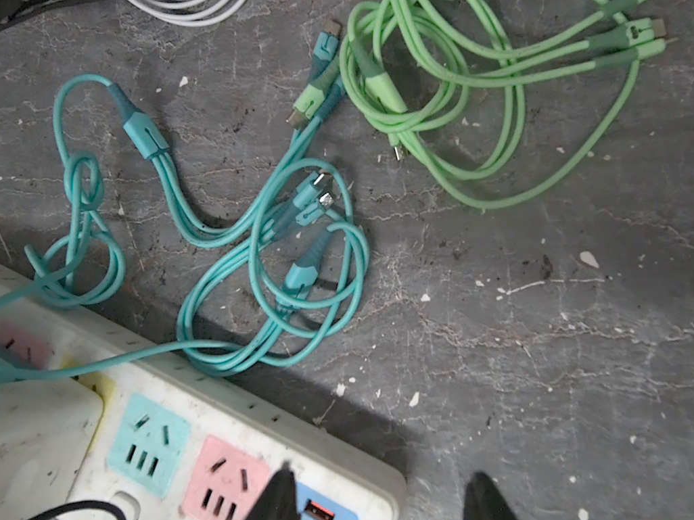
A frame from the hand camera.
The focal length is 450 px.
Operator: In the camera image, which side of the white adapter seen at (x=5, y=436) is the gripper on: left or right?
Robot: Right.
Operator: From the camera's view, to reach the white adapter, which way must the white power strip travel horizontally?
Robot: Left.
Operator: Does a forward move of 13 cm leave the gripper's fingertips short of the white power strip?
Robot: No.
